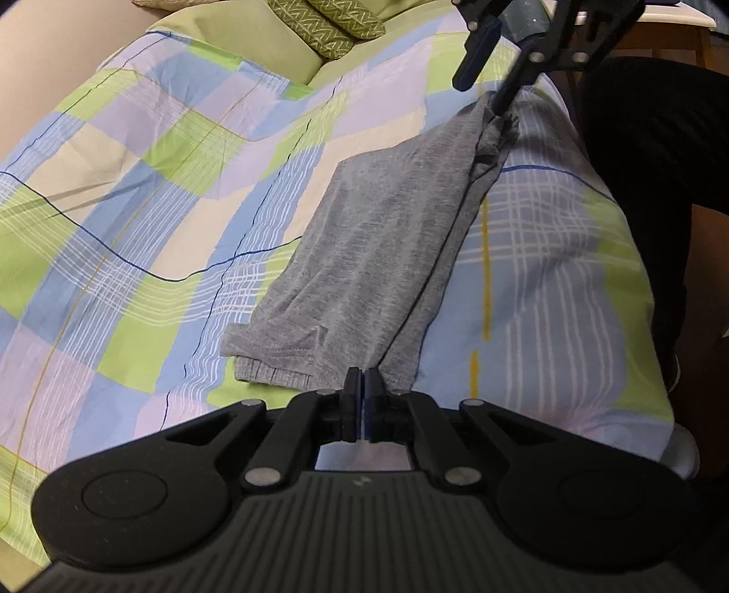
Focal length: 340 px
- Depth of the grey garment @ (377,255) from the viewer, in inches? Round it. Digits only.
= 8
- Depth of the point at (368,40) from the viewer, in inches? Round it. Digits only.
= 37
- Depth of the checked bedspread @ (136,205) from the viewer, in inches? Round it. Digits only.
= 18
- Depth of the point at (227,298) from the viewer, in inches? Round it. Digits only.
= 13
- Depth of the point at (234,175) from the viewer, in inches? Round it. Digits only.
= 22
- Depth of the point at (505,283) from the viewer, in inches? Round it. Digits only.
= 7
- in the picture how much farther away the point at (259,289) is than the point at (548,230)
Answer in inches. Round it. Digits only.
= 5
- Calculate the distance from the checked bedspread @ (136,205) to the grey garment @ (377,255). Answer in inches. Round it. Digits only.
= 19
